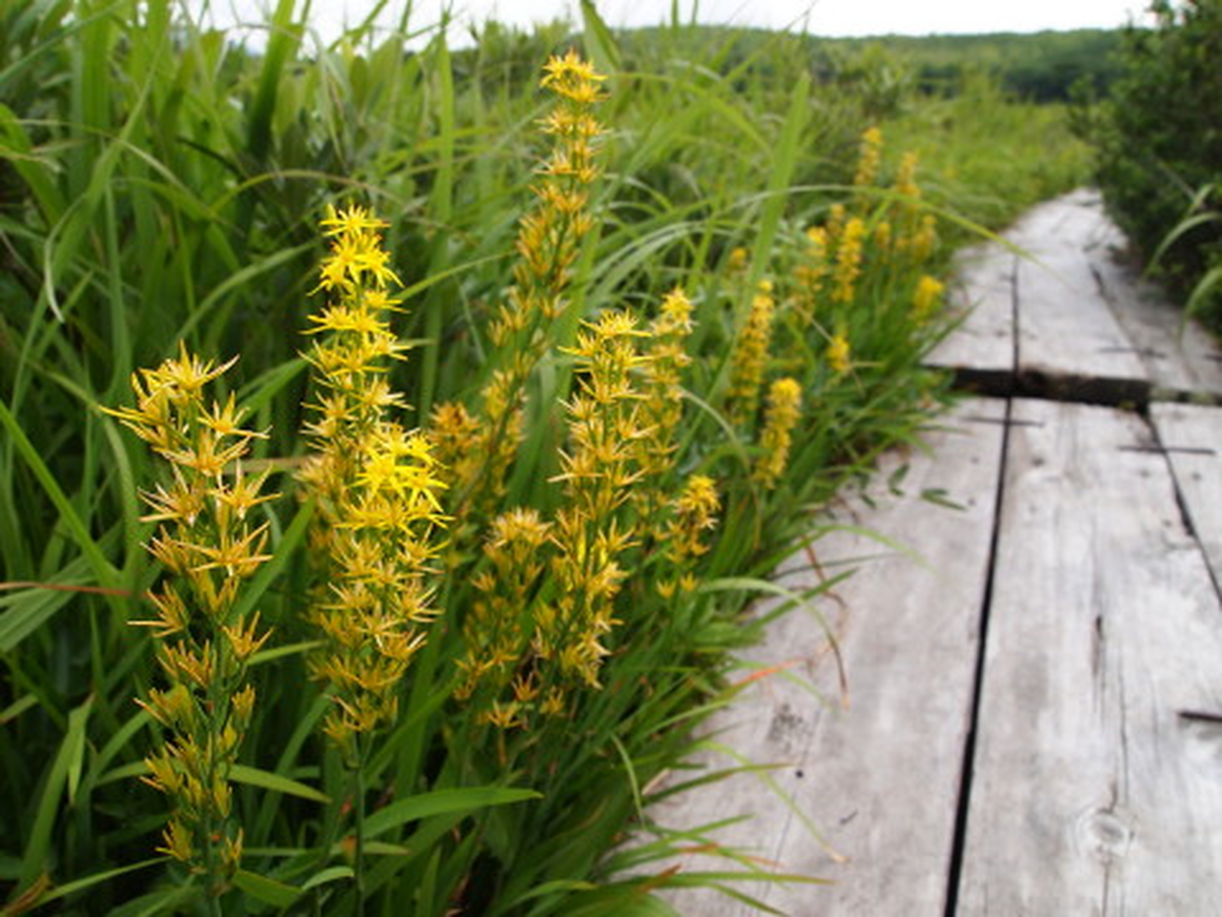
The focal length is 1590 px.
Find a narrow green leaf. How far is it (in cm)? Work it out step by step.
Location: (54, 796)
Opposite edges: (24, 885), (87, 699)
Apparent span = √((87 − 24)² + (885 − 699)²) = 196 px
Physical span ≈ 3.9 cm
Distance from the camera = focal length × physical span / apparent span = 1590 × 3.9 / 196 = 31.6 cm
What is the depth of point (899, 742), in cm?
44.3
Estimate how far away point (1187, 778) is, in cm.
43.2
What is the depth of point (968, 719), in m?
0.454
